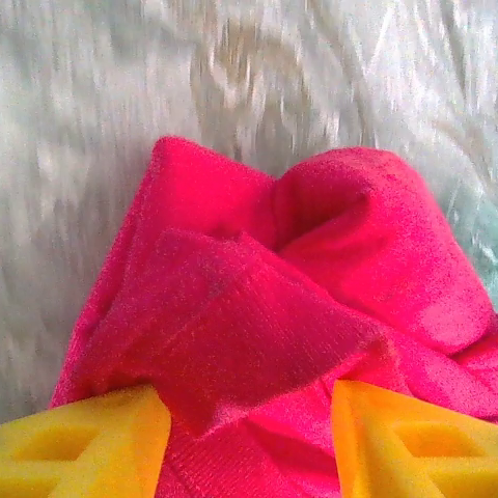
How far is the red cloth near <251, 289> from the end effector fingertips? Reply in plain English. Straight-line range from the fingertips to the red cloth near <251, 289>: 0.034 meters.
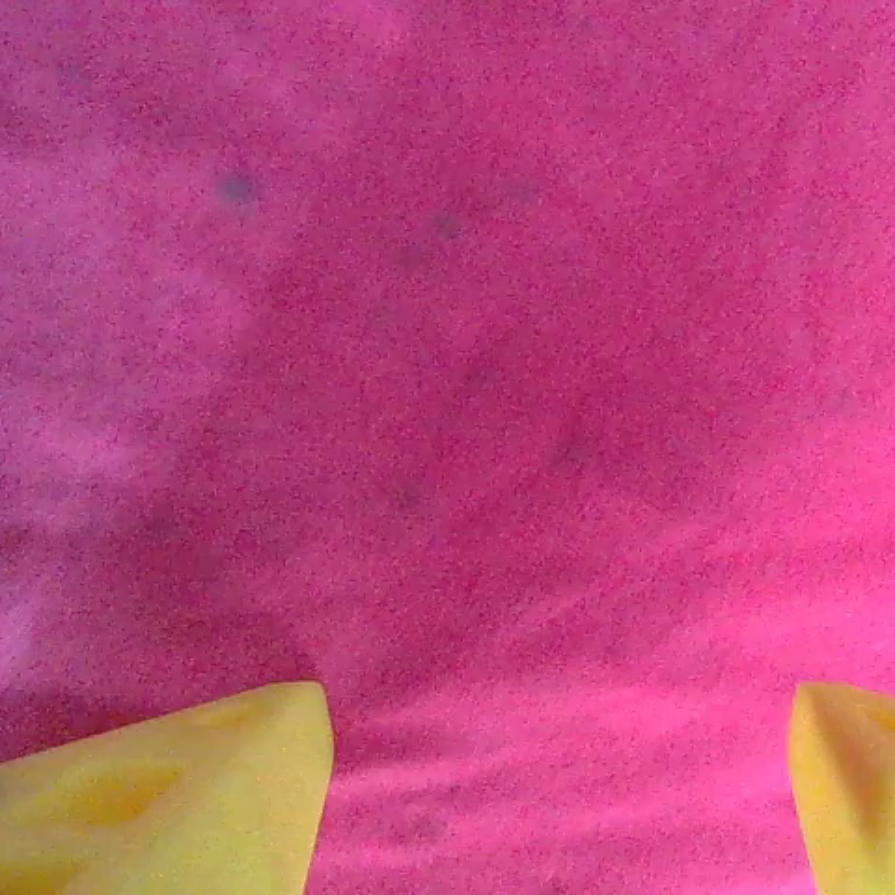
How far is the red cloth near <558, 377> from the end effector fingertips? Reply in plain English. Straight-line range from the fingertips to the red cloth near <558, 377>: 0.044 meters.
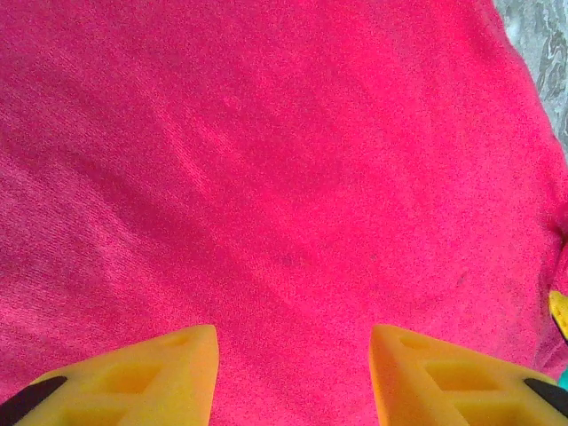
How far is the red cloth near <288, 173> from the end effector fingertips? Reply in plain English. Straight-line range from the fingertips to the red cloth near <288, 173>: 0.068 meters.
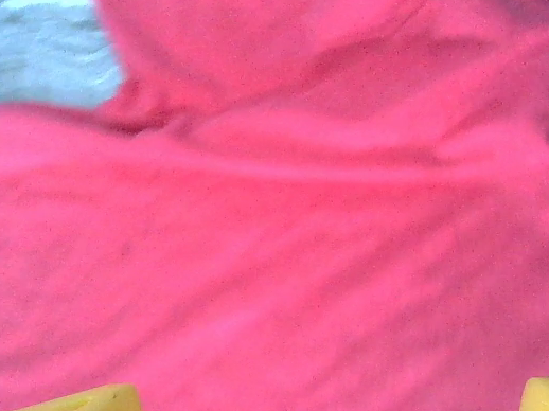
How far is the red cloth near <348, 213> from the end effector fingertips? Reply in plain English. Straight-line range from the fingertips to the red cloth near <348, 213>: 0.117 meters.
